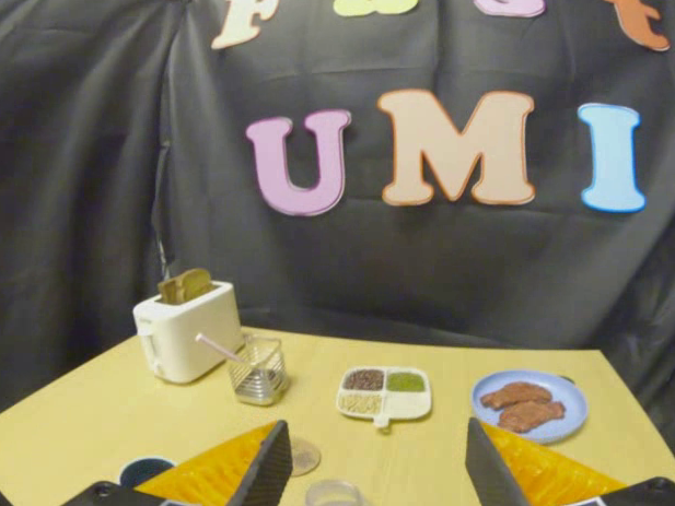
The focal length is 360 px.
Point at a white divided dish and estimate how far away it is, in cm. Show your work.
Location: (364, 403)
Edges: (337, 394), (431, 400)
Size in pixels = √((431 - 337)² + (400 - 394)²) = 94 px
True size ≈ 14.8 cm
Distance from the camera = focal length × true size / size in pixels = 360 × 14.8 / 94 = 56.7 cm
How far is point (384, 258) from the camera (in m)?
0.857
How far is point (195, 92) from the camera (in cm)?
83.8
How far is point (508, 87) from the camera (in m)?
0.648
